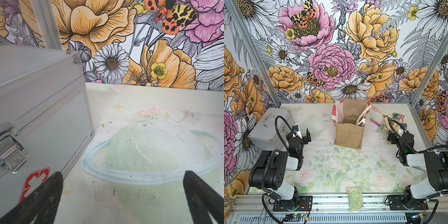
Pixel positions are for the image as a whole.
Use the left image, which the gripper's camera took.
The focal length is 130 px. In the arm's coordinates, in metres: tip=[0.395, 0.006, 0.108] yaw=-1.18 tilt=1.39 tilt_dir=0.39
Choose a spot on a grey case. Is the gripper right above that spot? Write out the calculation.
Grey case: at (8, 96)
Going straight down, the gripper lands at: (125, 222)
Gap right in the image ~ -0.095 m
Gap up in the image ~ 0.041 m
Image right, in the arm's axes = (cos(yaw), sin(yaw)) = (cos(-1.18), sin(-1.18)) = (0.381, -0.925)
Image up, in the arm's axes = (-sin(yaw), cos(yaw)) = (0.925, 0.381)
Move = gap right * image right + gap up * image up = -0.095 * (0.381, -0.925) + 0.041 * (0.925, 0.381) = (0.002, 0.103) m
Target = tip + move = (0.395, 0.006) + (0.002, 0.103) = (0.397, 0.109) m
Distance to move = sqrt(0.002**2 + 0.103**2) = 0.103 m
Lined up (within 0.02 m)? 0.103 >= 0.02, so no
